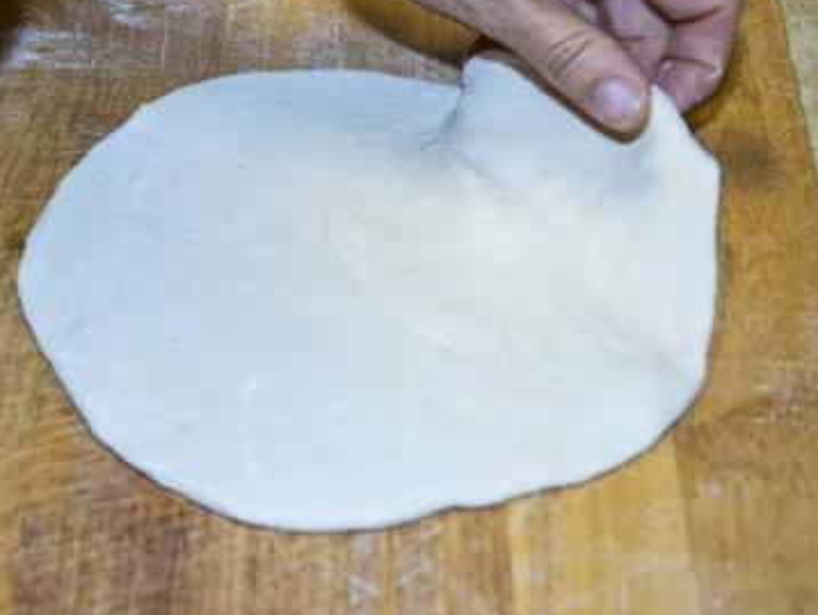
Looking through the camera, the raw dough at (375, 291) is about 25 inches away.
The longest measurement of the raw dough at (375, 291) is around 8 inches.
